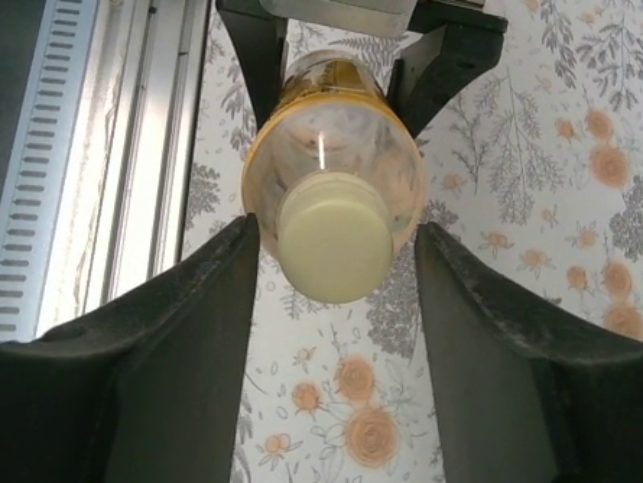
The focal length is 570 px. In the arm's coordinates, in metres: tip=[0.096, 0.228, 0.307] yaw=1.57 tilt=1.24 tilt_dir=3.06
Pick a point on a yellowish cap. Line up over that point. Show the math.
Yellowish cap: at (337, 236)
Where the gripper would land: (335, 232)
Error right in the image ≈ -0.001 m
Error up in the image ≈ -0.002 m
Image right, in the arm's axes = (cos(yaw), sin(yaw)) = (cos(1.57), sin(1.57)) = (0.001, 1.000)
Image up, in the arm's axes = (-sin(yaw), cos(yaw)) = (-1.000, 0.001)
Move = error right · image right + error up · image up = -0.001 · (0.001, 1.000) + (-0.002) · (-1.000, 0.001) = (0.002, -0.001) m
Goal = tip + move = (0.096, 0.228) + (0.002, -0.001) = (0.098, 0.227) m
Distance to move = √(0.002² + (-0.001)²) = 0.002 m
Lined up already (within 0.02 m)? 0.002 < 0.02, so yes
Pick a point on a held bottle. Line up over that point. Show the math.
Held bottle: at (334, 151)
Where the gripper would land: (335, 232)
Error right in the image ≈ 0.002 m
Error up in the image ≈ 0.027 m
Image right, in the arm's axes = (cos(yaw), sin(yaw)) = (cos(1.57), sin(1.57)) = (0.001, 1.000)
Image up, in the arm's axes = (-sin(yaw), cos(yaw)) = (-1.000, 0.001)
Move = error right · image right + error up · image up = 0.002 · (0.001, 1.000) + 0.027 · (-1.000, 0.001) = (-0.027, 0.002) m
Goal = tip + move = (0.096, 0.228) + (-0.027, 0.002) = (0.069, 0.230) m
Distance to move = √((-0.027)² + 0.002²) = 0.027 m
Lined up already (within 0.02 m)? 0.027 ≥ 0.02, so no
